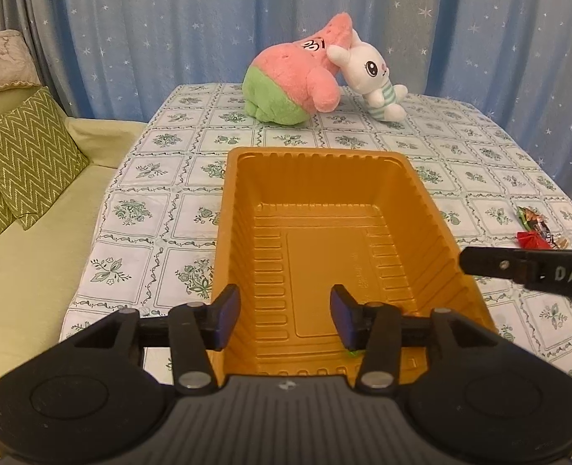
camera-nearest of the orange tray located at (428, 206) and pixel (445, 331): pixel (445, 331)
camera-nearest of pixel (118, 53) and pixel (497, 285): pixel (497, 285)
camera-nearest of pixel (351, 229) and pixel (283, 369): pixel (283, 369)
3D distance between the orange tray located at (428, 206) and pixel (497, 285): 136 millimetres
depth at pixel (136, 98): 979 millimetres
